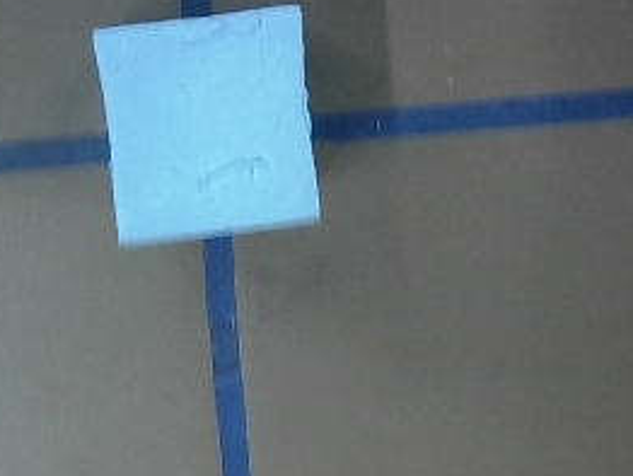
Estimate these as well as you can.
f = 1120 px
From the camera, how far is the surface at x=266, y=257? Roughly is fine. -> Approximately 0.35 m
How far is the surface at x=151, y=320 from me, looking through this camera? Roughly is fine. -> Approximately 0.35 m
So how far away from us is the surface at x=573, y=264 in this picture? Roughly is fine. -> Approximately 0.36 m
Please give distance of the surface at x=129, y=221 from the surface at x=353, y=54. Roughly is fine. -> Approximately 0.08 m
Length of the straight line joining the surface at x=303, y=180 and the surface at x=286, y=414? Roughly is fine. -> Approximately 0.08 m
